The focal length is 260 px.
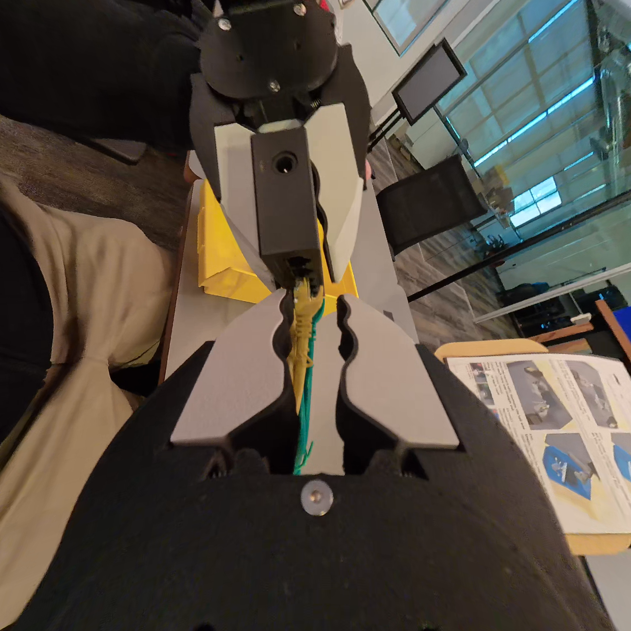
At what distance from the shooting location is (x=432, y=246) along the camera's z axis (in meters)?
4.089

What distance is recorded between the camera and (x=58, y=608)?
0.130ft

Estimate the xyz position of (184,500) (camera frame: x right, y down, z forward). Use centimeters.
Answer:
(-2.4, 3.4, 4.8)

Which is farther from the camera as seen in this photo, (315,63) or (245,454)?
(315,63)

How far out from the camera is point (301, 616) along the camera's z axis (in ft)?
0.121

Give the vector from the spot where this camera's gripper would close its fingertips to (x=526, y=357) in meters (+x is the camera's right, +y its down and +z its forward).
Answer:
(0.424, 0.094, 0.388)

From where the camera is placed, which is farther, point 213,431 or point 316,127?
point 316,127

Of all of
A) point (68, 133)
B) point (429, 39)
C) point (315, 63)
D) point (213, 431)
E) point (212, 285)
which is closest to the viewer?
point (213, 431)

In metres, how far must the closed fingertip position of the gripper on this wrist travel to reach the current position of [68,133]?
0.322

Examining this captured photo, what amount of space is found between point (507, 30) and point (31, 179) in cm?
603.8

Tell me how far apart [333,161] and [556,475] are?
0.599 meters

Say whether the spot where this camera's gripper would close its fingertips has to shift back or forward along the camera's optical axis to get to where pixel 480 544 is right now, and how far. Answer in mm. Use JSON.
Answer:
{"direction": "back", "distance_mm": 99}

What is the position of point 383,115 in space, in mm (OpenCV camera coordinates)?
(1137, -3329, 4415)

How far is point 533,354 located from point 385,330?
0.602 metres

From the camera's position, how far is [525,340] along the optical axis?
54.7 cm

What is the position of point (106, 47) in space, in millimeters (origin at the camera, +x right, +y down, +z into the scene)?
(-160, -205, 203)

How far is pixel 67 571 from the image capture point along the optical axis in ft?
0.142

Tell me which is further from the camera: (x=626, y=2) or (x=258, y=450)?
(x=626, y=2)

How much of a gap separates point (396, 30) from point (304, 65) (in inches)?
219.31

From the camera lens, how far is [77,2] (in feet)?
0.635

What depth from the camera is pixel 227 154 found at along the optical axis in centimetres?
14.1

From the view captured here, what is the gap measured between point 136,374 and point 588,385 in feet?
2.706

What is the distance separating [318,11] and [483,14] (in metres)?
5.558

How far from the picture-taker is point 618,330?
4.143ft

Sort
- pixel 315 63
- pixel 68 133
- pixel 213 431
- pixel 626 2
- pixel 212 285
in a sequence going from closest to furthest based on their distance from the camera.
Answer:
1. pixel 213 431
2. pixel 315 63
3. pixel 68 133
4. pixel 212 285
5. pixel 626 2

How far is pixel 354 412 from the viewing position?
0.229 ft

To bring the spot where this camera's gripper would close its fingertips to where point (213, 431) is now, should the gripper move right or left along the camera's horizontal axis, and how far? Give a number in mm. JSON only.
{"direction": "left", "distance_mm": 25}
